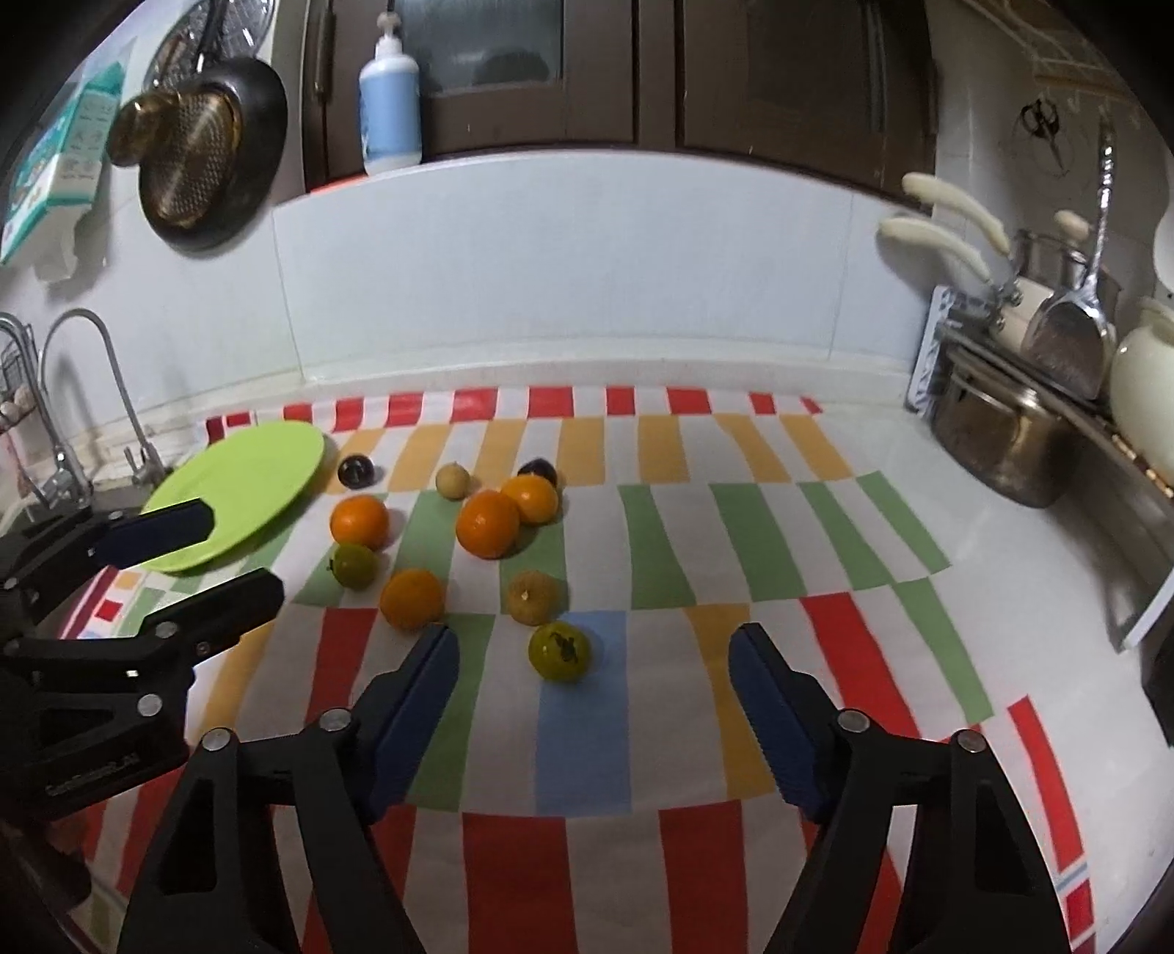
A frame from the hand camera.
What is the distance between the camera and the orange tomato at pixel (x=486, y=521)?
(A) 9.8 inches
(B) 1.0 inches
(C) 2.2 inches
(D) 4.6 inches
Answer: (A) 9.8 inches
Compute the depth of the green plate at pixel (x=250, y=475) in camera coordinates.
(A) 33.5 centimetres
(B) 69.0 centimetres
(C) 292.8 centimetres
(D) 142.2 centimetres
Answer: (A) 33.5 centimetres
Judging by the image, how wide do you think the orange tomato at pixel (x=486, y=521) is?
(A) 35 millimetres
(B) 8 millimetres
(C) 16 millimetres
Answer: (A) 35 millimetres
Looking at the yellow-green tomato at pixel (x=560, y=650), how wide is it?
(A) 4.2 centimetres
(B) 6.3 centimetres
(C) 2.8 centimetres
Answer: (C) 2.8 centimetres
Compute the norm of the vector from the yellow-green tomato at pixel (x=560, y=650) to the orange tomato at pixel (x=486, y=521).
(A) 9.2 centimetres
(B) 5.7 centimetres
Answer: (A) 9.2 centimetres
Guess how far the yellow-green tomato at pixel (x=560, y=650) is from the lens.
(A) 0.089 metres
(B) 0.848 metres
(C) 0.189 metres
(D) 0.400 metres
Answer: (C) 0.189 metres
